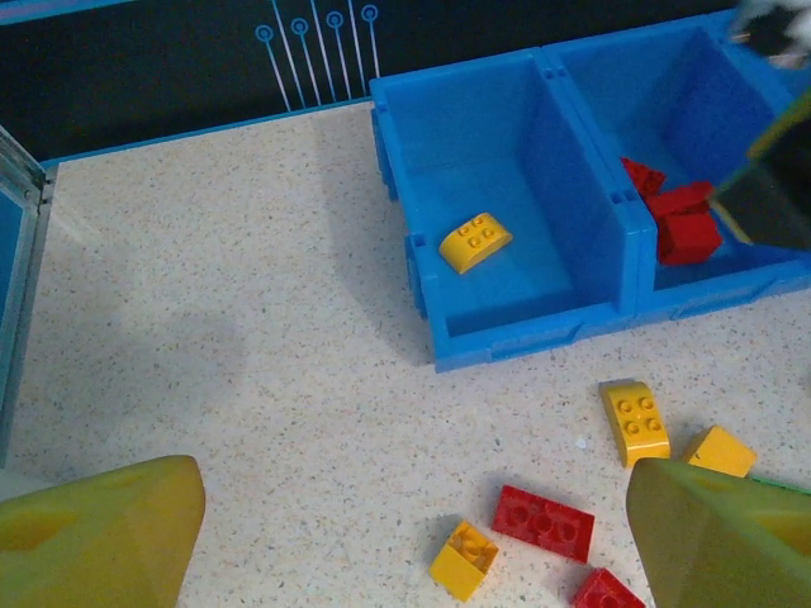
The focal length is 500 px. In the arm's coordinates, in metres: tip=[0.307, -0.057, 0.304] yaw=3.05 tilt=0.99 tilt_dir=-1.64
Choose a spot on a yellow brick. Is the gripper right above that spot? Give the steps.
Yellow brick: pixel (638, 427)
Spot straight below the gripper: (428, 554)
Error right in the picture ≈ 0.154 m
Error up in the picture ≈ 0.082 m
Picture right, in the arm's axes = (cos(yaw), sin(yaw)) = (cos(3.05), sin(3.05)) = (-0.996, 0.091)
Picture up, in the arm's axes = (-sin(yaw), cos(yaw)) = (-0.091, -0.996)
Move = error right × picture right + error up × picture up = 0.154 × (-0.996, 0.091) + 0.082 × (-0.091, -0.996) = (-0.161, -0.068) m
Target = tip + move = (0.307, -0.057) + (-0.161, -0.068) = (0.146, -0.125) m
Length of the move = √((-0.161)² + (-0.068)²) = 0.175 m
Lined up (within 0.02 m)? 0.175 ≥ 0.02, so no
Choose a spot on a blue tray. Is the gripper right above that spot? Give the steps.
Blue tray: pixel (520, 136)
Spot straight below the gripper: (428, 554)
Error right in the picture ≈ 0.094 m
Error up in the picture ≈ 0.363 m
Picture right, in the arm's axes = (cos(yaw), sin(yaw)) = (cos(3.05), sin(3.05)) = (-0.996, 0.091)
Picture up, in the arm's axes = (-sin(yaw), cos(yaw)) = (-0.091, -0.996)
Move = error right × picture right + error up × picture up = 0.094 × (-0.996, 0.091) + 0.363 × (-0.091, -0.996) = (-0.127, -0.353) m
Target = tip + move = (0.307, -0.057) + (-0.127, -0.353) = (0.180, -0.410) m
Length of the move = √((-0.127)² + (-0.353)²) = 0.375 m
Lined up (within 0.02 m)? 0.375 ≥ 0.02, so no
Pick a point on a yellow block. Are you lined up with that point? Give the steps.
Yellow block: pixel (474, 241)
Spot straight below the gripper: (428, 554)
Error right in the picture ≈ 0.044 m
Error up in the picture ≈ 0.249 m
Picture right, in the arm's axes = (cos(yaw), sin(yaw)) = (cos(3.05), sin(3.05)) = (-0.996, 0.091)
Picture up, in the arm's axes = (-sin(yaw), cos(yaw)) = (-0.091, -0.996)
Move = error right × picture right + error up × picture up = 0.044 × (-0.996, 0.091) + 0.249 × (-0.091, -0.996) = (-0.066, -0.244) m
Target = tip + move = (0.307, -0.057) + (-0.066, -0.244) = (0.241, -0.301) m
Length of the move = √((-0.066)² + (-0.244)²) = 0.253 m
Lined up (within 0.02 m)? 0.253 ≥ 0.02, so no
